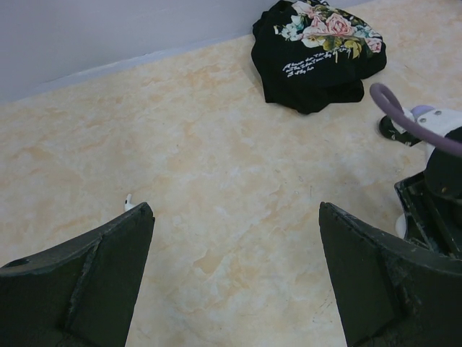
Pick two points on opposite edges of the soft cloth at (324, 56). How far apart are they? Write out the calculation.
Real size ≈ 25.3 cm
Edges: (252, 58), (385, 55)
Apparent size = √((385 − 252)² + (58 − 55)²) = 133 px
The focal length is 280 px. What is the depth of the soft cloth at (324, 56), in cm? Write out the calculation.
Distance = focal length × real size ÷ apparent size = 280 × 25.3 ÷ 133 = 53.3 cm
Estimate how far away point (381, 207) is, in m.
0.411
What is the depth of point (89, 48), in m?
0.569
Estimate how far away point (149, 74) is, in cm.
59.2
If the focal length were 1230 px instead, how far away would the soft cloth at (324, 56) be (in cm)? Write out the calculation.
Distance = focal length × real size ÷ apparent size = 1230 × 25.3 ÷ 133 = 234.0 cm
